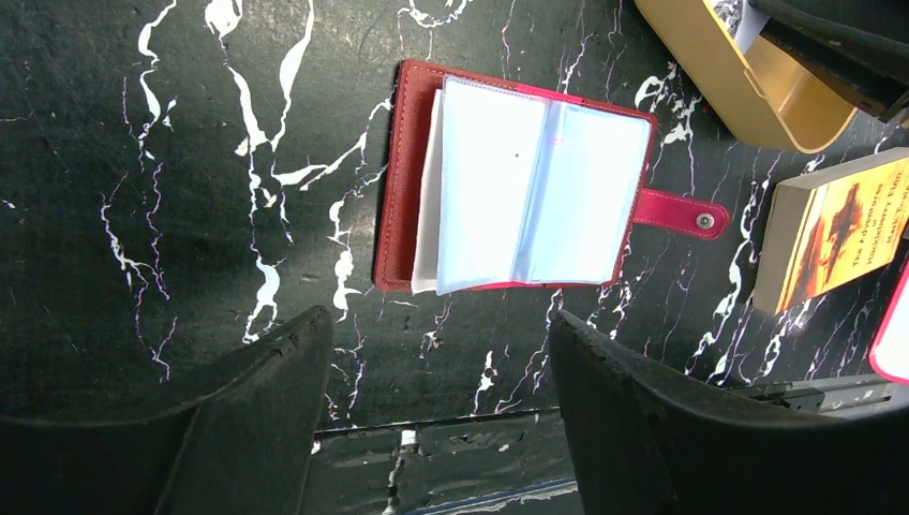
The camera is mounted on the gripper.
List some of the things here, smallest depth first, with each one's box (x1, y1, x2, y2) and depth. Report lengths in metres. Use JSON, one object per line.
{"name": "red leather card holder", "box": [373, 60, 729, 291], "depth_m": 0.198}
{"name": "yellow plastic container", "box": [636, 0, 856, 153], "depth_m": 0.239}
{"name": "yellow paperback book", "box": [754, 148, 909, 313], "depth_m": 0.359}

